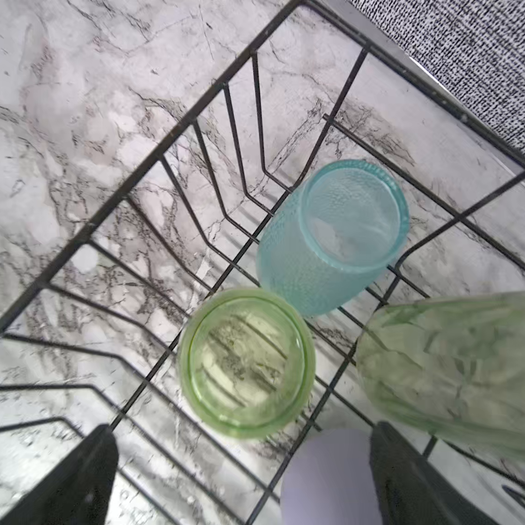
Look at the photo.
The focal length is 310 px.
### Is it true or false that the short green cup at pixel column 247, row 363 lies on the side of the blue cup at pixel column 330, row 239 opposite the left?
false

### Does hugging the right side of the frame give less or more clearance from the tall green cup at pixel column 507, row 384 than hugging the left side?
less

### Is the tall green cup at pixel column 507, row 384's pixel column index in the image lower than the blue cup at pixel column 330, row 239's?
no

